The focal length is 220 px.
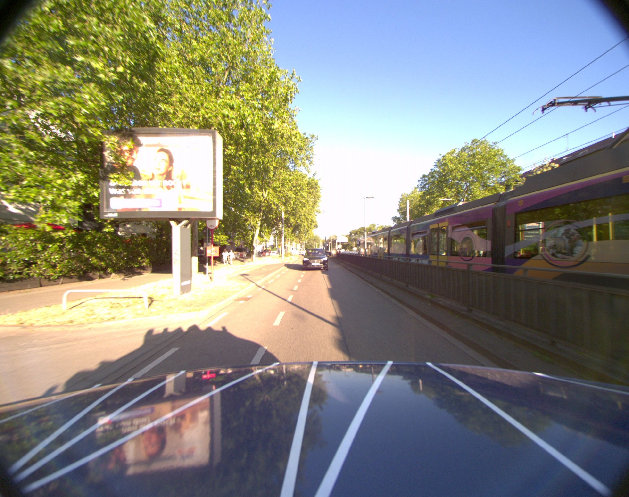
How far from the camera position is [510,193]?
21.2 feet

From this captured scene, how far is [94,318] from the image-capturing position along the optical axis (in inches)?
204

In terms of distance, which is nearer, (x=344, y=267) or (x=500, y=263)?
(x=500, y=263)

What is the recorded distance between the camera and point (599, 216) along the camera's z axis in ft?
20.1

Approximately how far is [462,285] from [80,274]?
15.4 metres

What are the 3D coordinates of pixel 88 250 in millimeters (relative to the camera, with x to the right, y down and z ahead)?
(-10959, -31, 10642)

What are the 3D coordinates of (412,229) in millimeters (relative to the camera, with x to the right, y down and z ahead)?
(5493, -1214, 12591)

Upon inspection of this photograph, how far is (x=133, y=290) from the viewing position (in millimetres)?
8912

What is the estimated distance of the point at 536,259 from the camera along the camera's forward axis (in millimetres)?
5446

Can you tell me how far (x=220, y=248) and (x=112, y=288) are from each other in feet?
65.0

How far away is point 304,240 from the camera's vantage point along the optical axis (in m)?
68.0

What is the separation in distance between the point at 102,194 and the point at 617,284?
1281cm

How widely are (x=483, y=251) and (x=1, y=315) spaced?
1370 centimetres

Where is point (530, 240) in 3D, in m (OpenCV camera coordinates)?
(5.48, -0.26, 5.63)

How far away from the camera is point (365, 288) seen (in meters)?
8.93

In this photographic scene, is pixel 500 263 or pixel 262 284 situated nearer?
pixel 500 263

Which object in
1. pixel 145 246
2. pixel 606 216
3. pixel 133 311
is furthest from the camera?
pixel 145 246

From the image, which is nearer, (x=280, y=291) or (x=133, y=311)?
(x=133, y=311)

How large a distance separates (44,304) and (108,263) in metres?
5.33

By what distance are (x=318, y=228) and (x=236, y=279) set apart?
4193cm

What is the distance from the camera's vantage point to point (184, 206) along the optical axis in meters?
7.03

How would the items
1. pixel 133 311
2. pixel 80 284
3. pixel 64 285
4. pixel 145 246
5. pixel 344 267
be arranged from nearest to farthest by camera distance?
pixel 133 311 → pixel 64 285 → pixel 80 284 → pixel 145 246 → pixel 344 267

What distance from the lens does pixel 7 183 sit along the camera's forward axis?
5.70m
